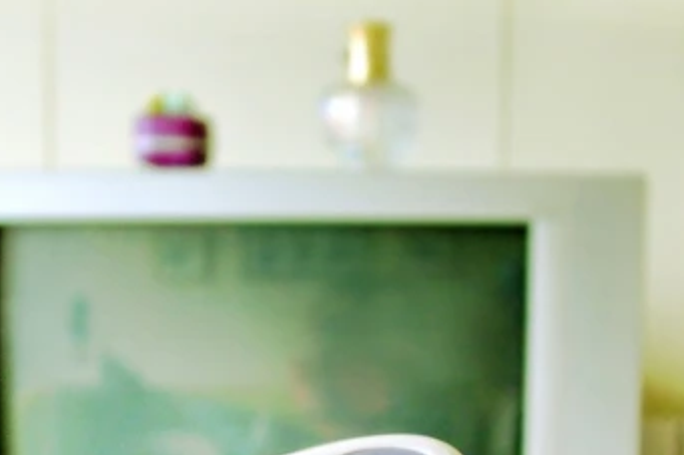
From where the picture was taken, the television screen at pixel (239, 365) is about 79.2 inches away.
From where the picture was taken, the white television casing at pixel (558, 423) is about 78.4 inches away.
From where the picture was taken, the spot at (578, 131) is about 93.0 inches away.
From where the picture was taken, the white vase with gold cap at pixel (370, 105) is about 88.5 inches away.
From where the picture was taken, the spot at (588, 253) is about 77.3 inches away.
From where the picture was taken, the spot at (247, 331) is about 79.0 inches away.
